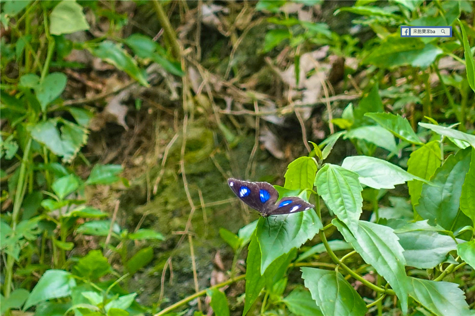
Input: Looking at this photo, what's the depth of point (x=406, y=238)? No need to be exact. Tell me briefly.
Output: It's about 39 cm away.
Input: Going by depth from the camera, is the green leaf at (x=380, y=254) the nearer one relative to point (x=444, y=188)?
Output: Yes.
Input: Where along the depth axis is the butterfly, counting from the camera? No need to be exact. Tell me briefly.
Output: It's 34 cm away.
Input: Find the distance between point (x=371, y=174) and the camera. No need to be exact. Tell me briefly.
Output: Depth: 36 cm.
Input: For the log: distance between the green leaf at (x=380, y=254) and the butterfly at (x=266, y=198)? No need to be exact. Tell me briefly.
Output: Estimated: 9 cm.
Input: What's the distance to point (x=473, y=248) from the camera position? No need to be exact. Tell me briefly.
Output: Roughly 35 cm.
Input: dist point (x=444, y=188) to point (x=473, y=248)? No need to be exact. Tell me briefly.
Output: Just about 7 cm.
